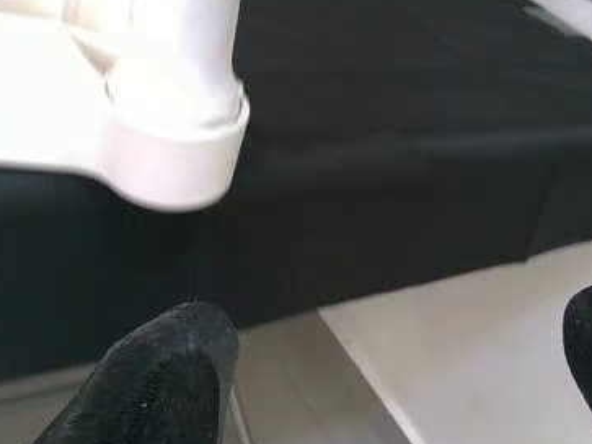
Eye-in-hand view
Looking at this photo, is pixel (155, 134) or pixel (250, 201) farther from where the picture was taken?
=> Pixel (250, 201) is farther.
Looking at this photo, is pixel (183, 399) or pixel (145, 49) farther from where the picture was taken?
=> Pixel (145, 49) is farther.
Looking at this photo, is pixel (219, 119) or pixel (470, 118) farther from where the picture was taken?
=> Pixel (470, 118) is farther.
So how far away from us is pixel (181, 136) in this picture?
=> Depth: 0.253 meters.
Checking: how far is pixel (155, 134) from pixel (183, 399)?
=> It's about 0.184 meters.
